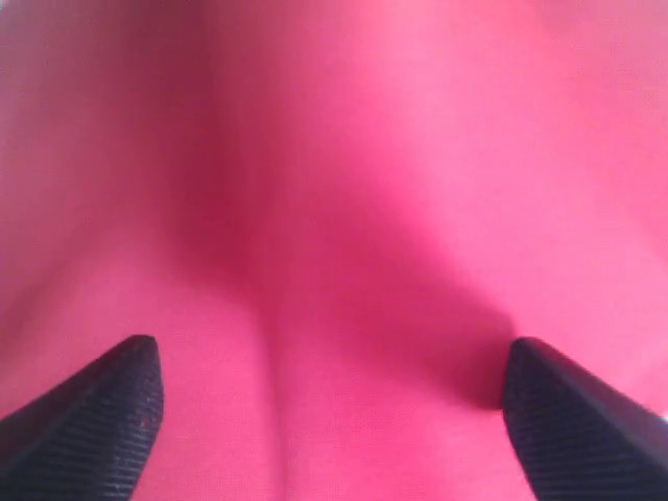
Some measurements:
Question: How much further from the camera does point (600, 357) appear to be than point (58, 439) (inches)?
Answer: 1.9

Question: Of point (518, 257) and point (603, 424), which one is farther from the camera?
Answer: point (518, 257)

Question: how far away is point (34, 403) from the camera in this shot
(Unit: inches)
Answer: 3.4

